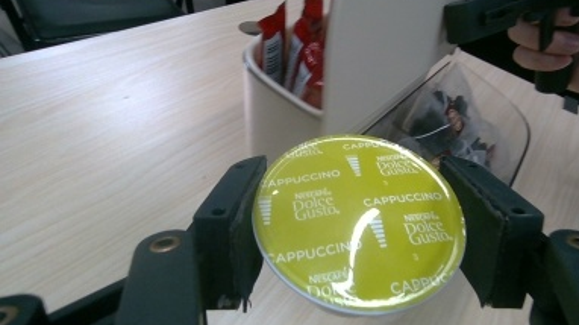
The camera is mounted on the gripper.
[request] Give me the width of the lid at x=358, y=219, please. Reply in plain English.
[reply] 2.0 in, roughly.
[request] how far away is the lid at x=358, y=219 from the camera in this shot
Reply in plain English.
[reply] Close to 3.1 in.
